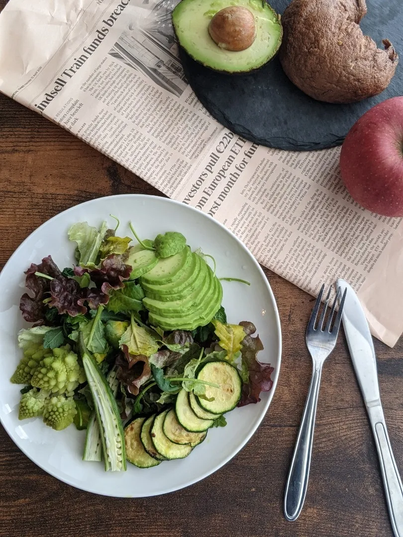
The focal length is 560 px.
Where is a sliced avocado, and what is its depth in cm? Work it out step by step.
Pixel: (194, 314)
Edges: (152, 325), (222, 296)
Apparent span = √((222 − 152)² + (325 − 296)²) = 76 px
Physical span ≈ 6.0 cm
Distance = focal length × physical span / apparent span = 560 × 6.0 / 76 = 44.2 cm
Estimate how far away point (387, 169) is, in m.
0.44
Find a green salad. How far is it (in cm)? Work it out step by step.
Pixel: (133, 347)
Edges: (26, 272), (230, 409)
Apparent span = √((230 − 26)² + (409 − 272)²) = 246 px
Physical span ≈ 19.7 cm
Distance = focal length × physical span / apparent span = 560 × 19.7 / 246 = 44.8 cm
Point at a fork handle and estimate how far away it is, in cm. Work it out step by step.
Pixel: (302, 452)
Edges: (289, 519), (318, 363)
Apparent span = √((318 − 289)² + (519 − 363)²) = 159 px
Physical span ≈ 13.9 cm
Distance = focal length × physical span / apparent span = 560 × 13.9 / 159 = 49.0 cm
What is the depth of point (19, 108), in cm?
49.6
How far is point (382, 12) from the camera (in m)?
0.50
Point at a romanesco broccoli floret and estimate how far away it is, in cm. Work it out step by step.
Pixel: (59, 372)
Edges: (33, 385), (78, 362)
Apparent span = √((78 − 33)² + (385 − 362)²) = 51 px
Physical span ≈ 3.9 cm
Distance = focal length × physical span / apparent span = 560 × 3.9 / 51 = 42.8 cm
